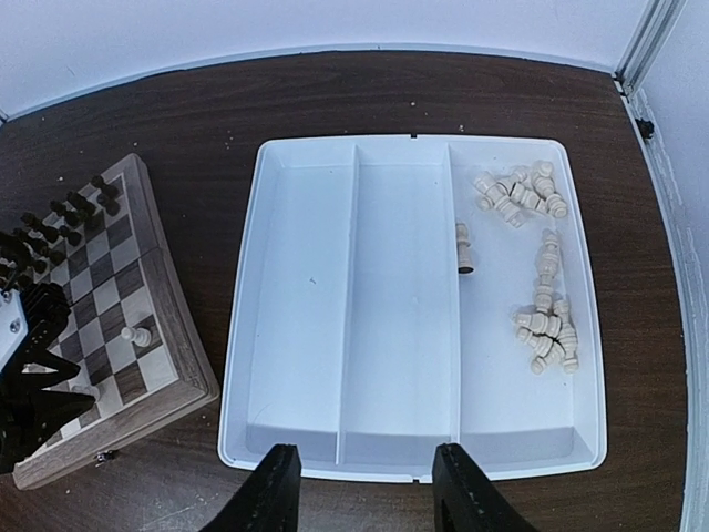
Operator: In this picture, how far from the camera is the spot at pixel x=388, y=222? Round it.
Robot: 32 centimetres
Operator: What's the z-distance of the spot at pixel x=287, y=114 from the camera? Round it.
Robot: 38 centimetres
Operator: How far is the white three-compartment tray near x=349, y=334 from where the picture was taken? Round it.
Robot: 29 centimetres
